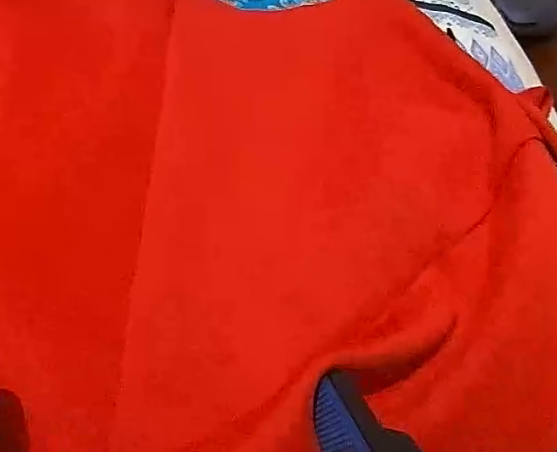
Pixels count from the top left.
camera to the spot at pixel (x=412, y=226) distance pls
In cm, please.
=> about 14.6 centimetres
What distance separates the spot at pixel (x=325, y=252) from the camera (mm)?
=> about 138 millimetres
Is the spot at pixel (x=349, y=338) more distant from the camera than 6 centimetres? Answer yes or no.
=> yes
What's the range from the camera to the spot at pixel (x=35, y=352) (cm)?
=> about 11.3 centimetres
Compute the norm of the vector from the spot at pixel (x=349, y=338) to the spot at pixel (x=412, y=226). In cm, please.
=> about 3.9 centimetres
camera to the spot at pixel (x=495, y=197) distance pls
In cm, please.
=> about 15.7 centimetres
